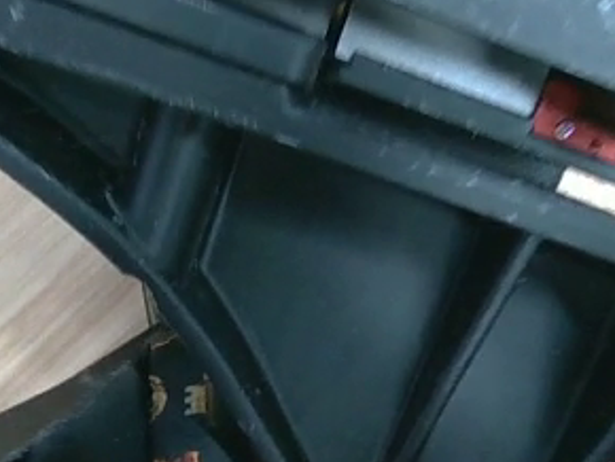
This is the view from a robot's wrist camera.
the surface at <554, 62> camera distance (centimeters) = 8.7
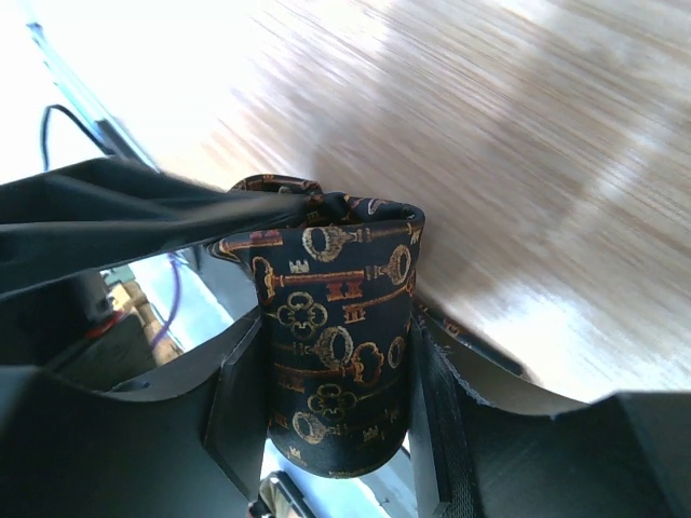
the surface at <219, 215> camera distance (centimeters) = 13.1
